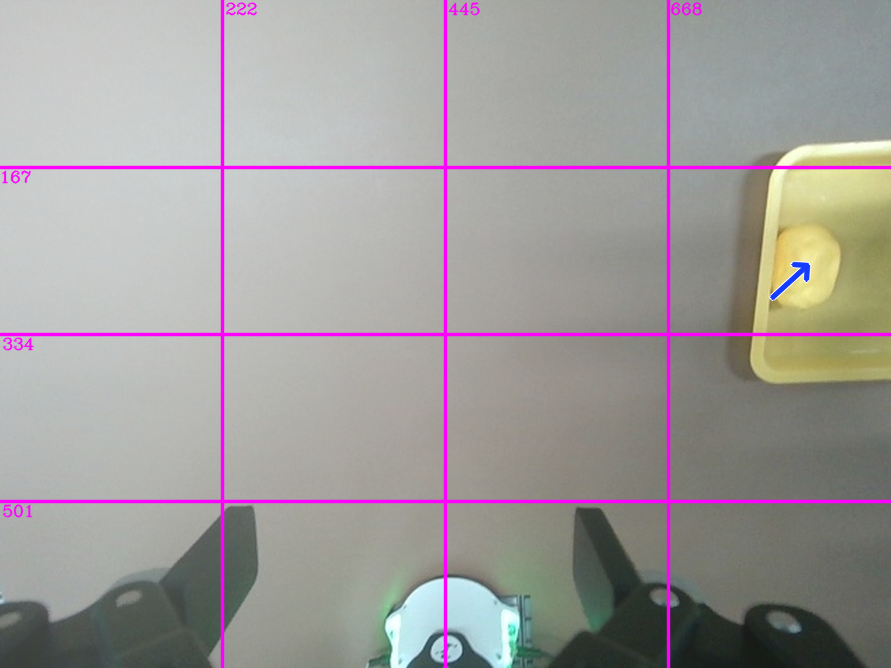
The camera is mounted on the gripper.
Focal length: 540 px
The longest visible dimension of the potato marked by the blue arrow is 90 millimetres.
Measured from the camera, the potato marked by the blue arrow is 569 millimetres away.
